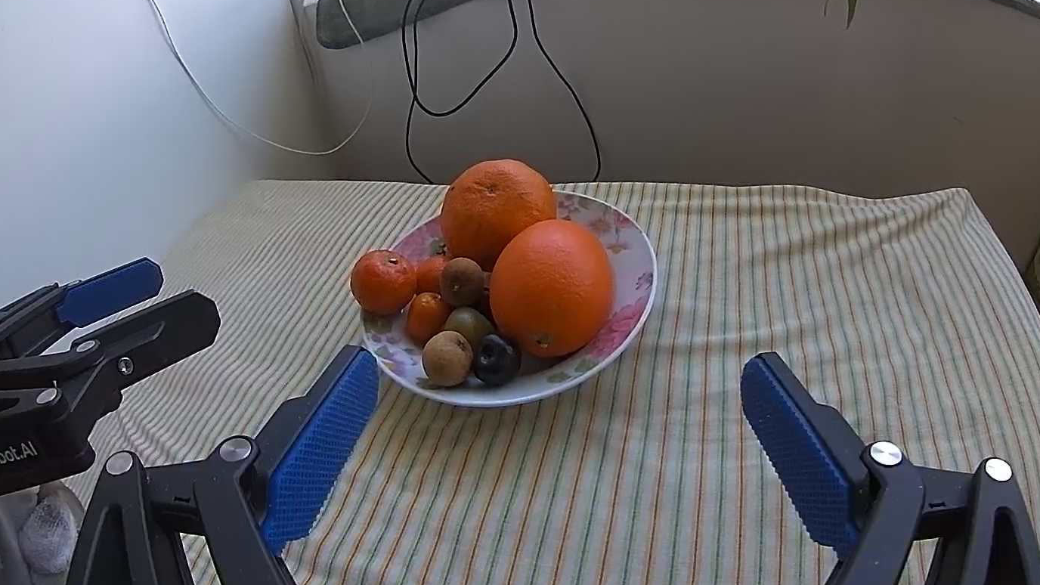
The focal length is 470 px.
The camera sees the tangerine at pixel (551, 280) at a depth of 21.4 cm.
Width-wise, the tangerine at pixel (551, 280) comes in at 6.2 cm.
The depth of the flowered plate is 26.2 cm.
